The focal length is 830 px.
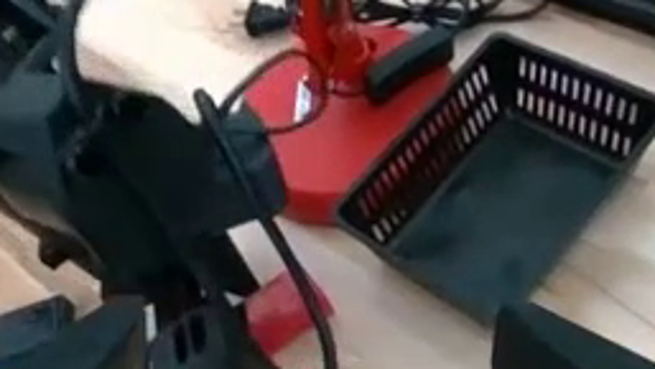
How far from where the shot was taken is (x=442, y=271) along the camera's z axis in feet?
1.56

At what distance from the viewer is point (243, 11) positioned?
647mm

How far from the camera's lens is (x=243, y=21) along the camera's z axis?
0.64m

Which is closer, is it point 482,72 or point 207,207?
point 207,207

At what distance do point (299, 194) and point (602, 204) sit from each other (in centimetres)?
17.1

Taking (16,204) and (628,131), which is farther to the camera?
(628,131)

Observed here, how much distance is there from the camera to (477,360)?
0.45 metres

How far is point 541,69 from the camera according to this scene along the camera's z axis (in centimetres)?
49.2

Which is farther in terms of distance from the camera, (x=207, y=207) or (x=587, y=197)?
(x=587, y=197)

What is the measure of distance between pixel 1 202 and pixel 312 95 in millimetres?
242

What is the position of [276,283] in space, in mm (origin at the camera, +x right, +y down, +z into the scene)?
(-31, 58, 484)

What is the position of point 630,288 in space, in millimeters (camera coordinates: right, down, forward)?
(157, 55, 448)

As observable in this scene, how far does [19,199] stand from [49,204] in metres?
0.03

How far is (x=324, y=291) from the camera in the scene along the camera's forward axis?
49.1cm

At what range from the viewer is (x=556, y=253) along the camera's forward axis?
466mm

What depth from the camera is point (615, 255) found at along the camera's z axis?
0.46 metres

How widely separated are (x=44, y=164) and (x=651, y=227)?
0.33 metres
